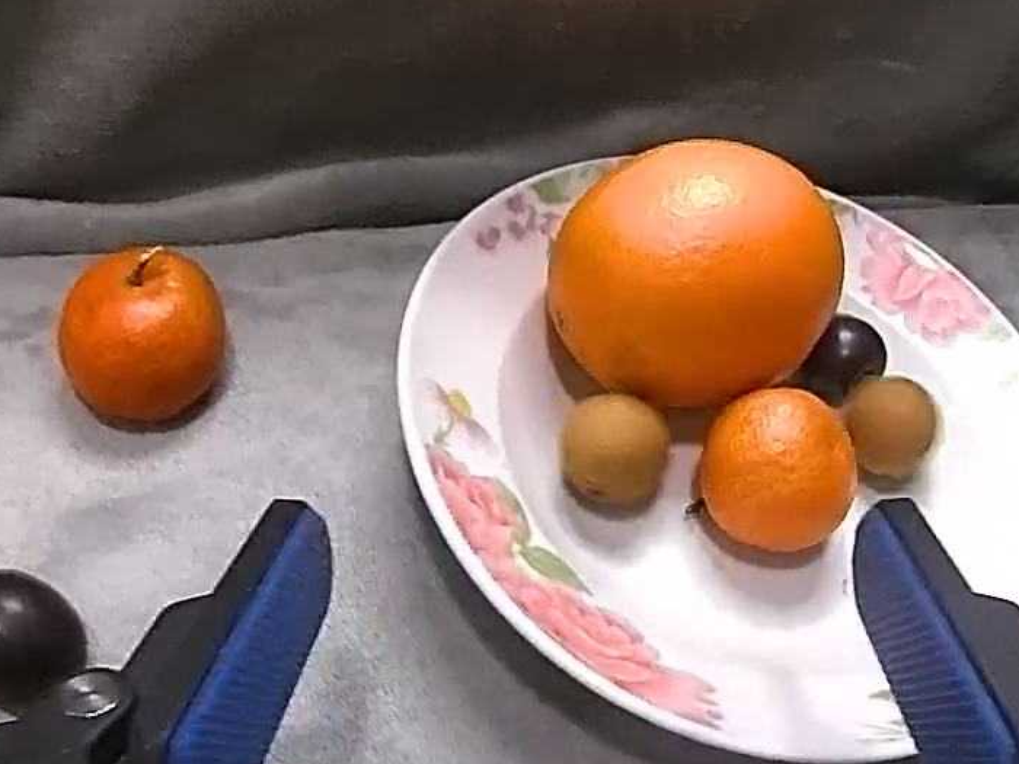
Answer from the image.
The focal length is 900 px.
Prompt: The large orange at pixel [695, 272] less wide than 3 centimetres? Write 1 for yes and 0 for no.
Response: 0

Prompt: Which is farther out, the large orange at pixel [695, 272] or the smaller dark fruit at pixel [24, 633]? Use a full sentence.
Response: When the large orange at pixel [695, 272] and the smaller dark fruit at pixel [24, 633] are compared by camera distance, the farther is the large orange.

